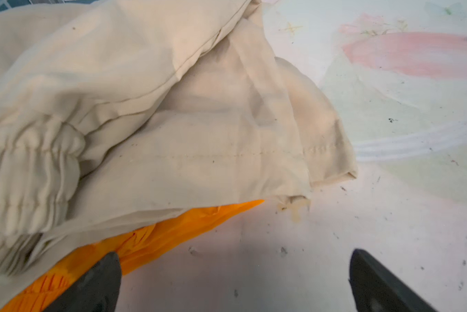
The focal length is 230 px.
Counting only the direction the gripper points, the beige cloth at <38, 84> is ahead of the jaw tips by 1.4 inches.
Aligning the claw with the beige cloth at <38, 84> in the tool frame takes 3.2 inches to the left and 2.3 inches up.
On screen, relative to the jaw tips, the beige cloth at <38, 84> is higher.
